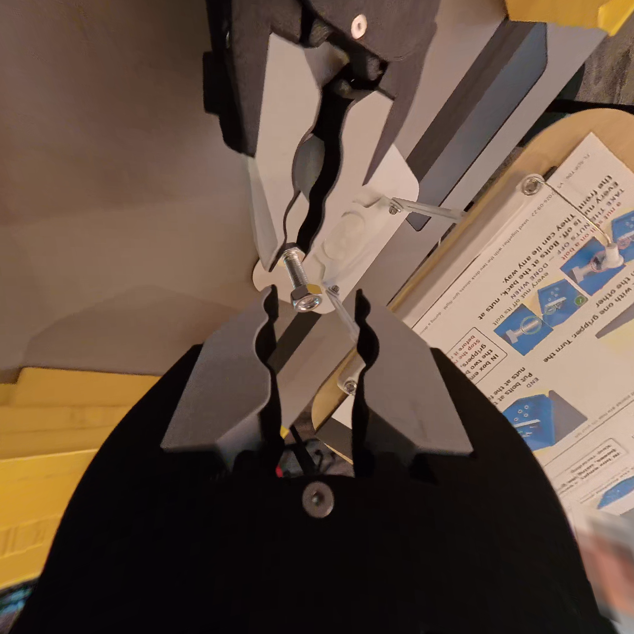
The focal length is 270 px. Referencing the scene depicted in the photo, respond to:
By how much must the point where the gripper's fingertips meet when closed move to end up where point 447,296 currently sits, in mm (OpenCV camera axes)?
(103, -2, 57)

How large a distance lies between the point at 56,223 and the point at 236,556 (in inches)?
10.59

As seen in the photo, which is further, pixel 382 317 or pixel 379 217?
pixel 379 217

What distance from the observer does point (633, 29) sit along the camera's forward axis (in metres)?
1.405

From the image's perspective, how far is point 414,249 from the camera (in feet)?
1.481

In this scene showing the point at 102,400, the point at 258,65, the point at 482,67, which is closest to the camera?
the point at 258,65

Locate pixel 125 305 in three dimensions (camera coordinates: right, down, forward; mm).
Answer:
(-190, -11, 265)

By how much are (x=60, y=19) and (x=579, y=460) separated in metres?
0.492

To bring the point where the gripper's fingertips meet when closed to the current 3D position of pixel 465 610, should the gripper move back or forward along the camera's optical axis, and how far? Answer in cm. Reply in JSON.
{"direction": "back", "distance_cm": 11.5}

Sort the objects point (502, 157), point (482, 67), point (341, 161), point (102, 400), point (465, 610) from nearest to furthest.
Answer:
point (465, 610), point (341, 161), point (102, 400), point (482, 67), point (502, 157)

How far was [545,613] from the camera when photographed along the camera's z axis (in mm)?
38

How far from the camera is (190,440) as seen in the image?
0.208 ft

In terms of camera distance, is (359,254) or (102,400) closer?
(102,400)

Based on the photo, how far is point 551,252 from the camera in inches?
7.80

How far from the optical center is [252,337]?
0.096m

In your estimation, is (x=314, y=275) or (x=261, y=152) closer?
(x=261, y=152)

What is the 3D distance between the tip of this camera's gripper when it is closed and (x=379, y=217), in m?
0.252

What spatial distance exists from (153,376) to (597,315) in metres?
0.444

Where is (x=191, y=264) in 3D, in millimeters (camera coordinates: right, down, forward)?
(-130, -54, 274)

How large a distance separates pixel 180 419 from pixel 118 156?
225mm

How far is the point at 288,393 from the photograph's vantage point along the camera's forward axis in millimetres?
524

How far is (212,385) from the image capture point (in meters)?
0.077

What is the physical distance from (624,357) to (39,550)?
60.1 centimetres

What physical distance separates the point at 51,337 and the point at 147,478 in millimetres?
287

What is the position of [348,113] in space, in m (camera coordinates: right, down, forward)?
(0.015, -0.096, 0.125)

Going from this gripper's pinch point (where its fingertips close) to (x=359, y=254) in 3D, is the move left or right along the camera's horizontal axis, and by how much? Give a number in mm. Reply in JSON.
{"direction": "right", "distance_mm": 60}

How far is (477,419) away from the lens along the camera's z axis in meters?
0.069
